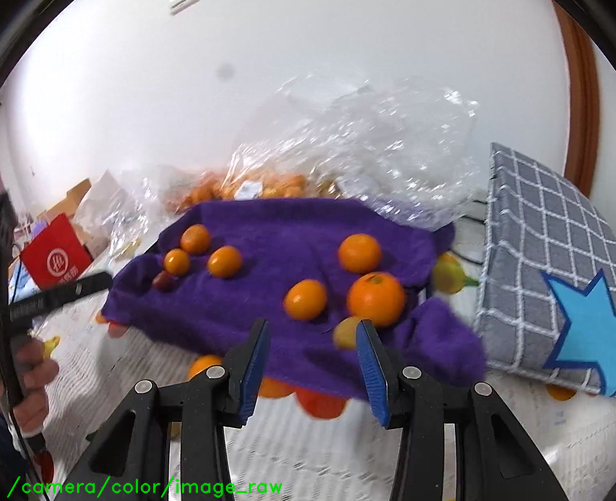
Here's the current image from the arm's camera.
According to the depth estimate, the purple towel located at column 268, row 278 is twenty-five centimetres from the camera.
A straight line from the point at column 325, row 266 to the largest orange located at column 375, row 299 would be nine centimetres long.
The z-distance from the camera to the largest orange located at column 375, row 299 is seventeen centimetres.
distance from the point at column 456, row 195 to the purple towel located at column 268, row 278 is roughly twenty-three centimetres
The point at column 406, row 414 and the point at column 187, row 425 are six centimetres apart.
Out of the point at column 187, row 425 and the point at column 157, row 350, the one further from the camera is the point at column 157, row 350.
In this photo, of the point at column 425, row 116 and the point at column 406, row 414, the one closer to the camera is the point at column 406, row 414.
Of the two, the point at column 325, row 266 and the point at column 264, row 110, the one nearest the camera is the point at column 325, row 266.
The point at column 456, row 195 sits twenty-four centimetres from the camera.
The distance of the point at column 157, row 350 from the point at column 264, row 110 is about forty centimetres.
